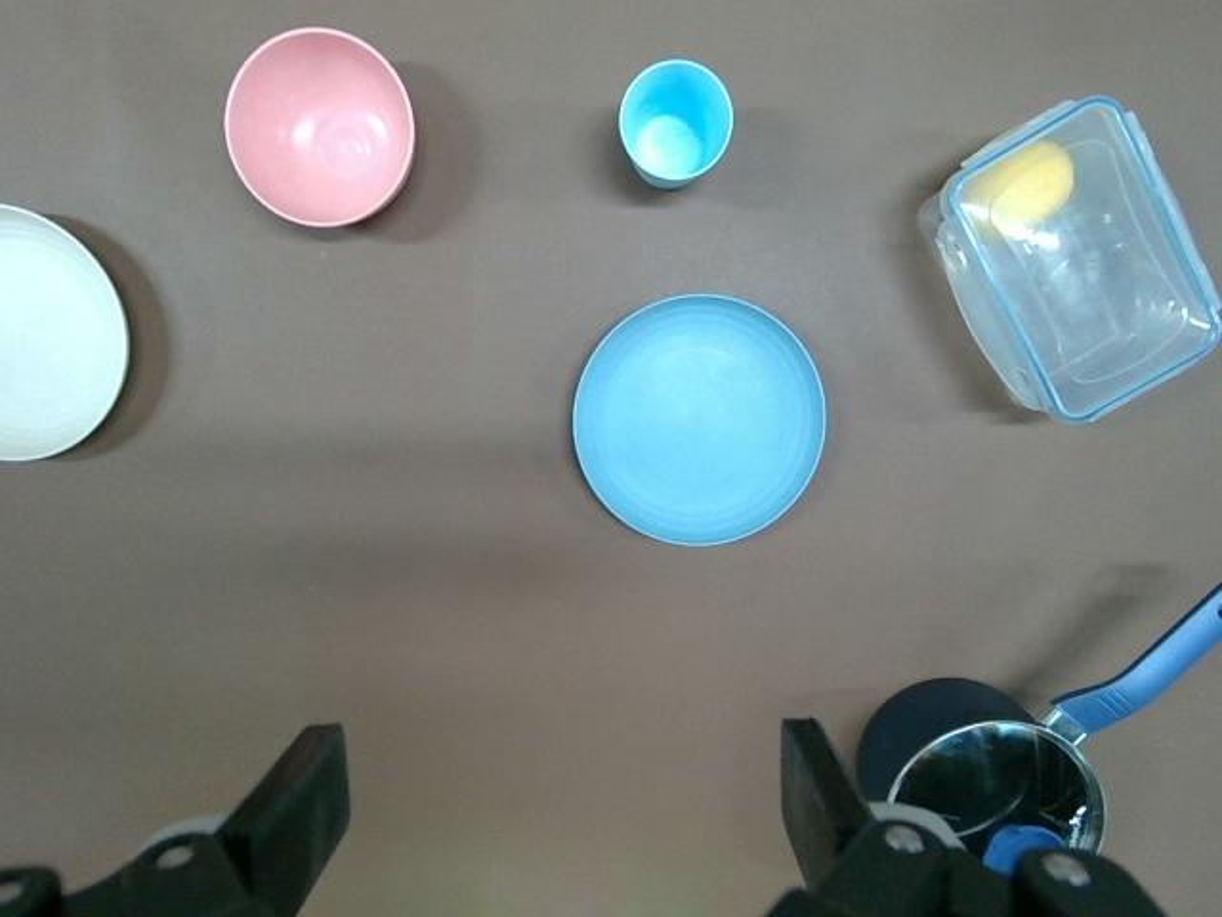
Can I get the width of the blue plate in cm? Reply in plain English.
Answer: Probably around 20.3 cm.
